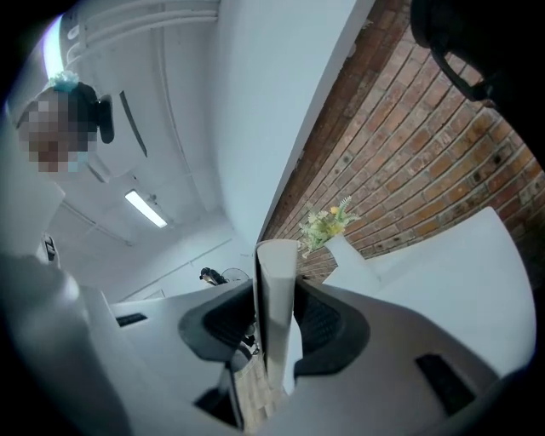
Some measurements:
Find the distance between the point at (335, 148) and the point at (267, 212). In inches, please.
32.5 in
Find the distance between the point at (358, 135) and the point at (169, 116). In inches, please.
82.7 in
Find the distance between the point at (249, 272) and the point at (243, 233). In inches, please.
42.7 in
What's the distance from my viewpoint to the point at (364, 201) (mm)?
570 mm
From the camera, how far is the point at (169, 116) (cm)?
114.1 cm
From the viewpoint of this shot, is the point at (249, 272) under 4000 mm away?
Yes
